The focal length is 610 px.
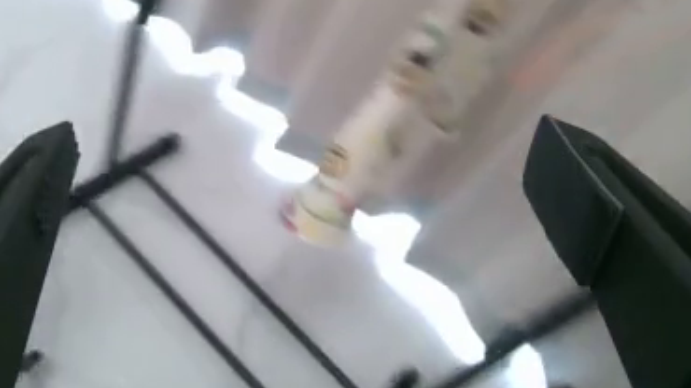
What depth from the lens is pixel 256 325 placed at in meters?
1.19

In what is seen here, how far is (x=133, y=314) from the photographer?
109.6 centimetres

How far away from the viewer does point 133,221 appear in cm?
119.5

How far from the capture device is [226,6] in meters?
1.42

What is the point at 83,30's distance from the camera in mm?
1394

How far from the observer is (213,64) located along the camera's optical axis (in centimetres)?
149.1

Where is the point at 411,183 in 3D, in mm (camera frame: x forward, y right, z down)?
(1348, 139, -25)

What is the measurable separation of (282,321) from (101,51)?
77.8 cm

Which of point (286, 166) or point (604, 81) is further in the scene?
point (286, 166)

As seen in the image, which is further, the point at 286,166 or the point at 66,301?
the point at 286,166

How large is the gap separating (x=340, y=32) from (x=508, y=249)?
0.57 metres

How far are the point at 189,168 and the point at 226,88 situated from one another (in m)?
0.26

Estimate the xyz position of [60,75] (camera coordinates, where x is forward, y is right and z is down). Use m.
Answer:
(1.303, -0.658, -0.274)

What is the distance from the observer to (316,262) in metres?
1.31

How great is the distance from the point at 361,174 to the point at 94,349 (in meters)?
0.67

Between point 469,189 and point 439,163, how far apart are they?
8.1 cm

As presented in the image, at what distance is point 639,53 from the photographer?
98.3 centimetres

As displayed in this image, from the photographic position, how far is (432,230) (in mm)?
1375

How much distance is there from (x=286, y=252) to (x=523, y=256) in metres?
0.48

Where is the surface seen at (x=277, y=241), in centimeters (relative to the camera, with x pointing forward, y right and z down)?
(130.4, -15.0, 10.1)

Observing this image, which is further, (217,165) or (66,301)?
(217,165)
